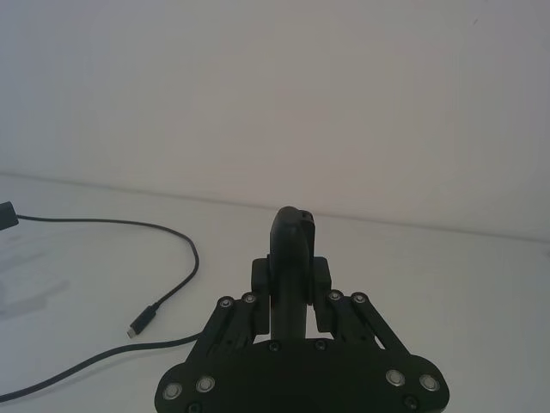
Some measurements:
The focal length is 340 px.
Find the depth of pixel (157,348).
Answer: That's 283 mm.
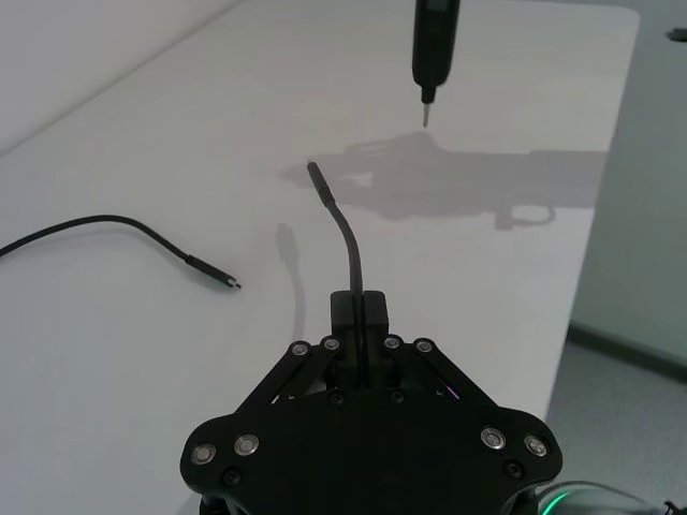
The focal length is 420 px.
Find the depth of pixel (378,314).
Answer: That's 160 mm.
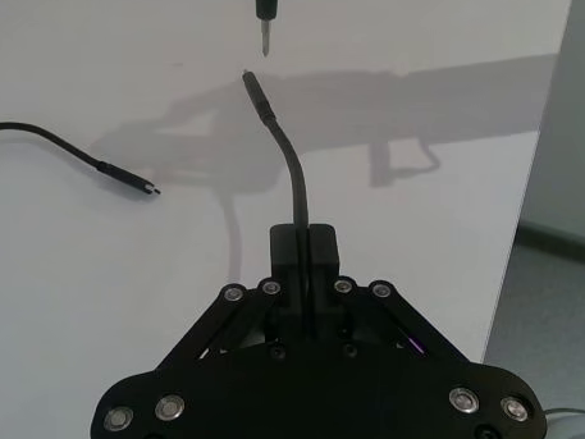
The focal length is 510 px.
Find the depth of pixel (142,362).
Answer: That's 213 mm.
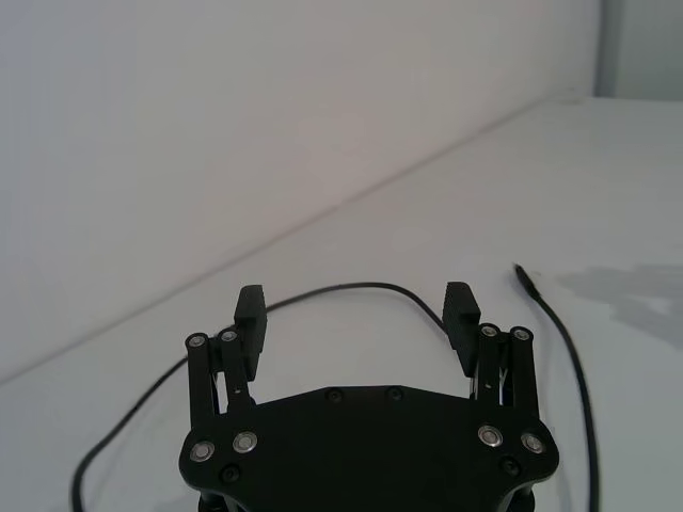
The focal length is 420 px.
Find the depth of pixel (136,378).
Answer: That's 315 mm.
